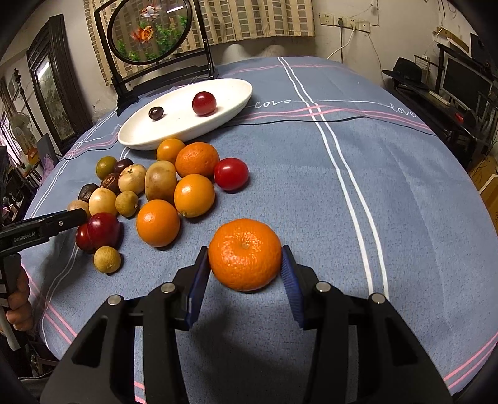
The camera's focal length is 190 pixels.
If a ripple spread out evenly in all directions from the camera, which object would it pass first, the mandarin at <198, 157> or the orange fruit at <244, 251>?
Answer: The orange fruit
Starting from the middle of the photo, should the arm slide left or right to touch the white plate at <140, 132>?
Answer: Left
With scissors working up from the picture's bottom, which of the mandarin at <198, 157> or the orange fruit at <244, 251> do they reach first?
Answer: The orange fruit
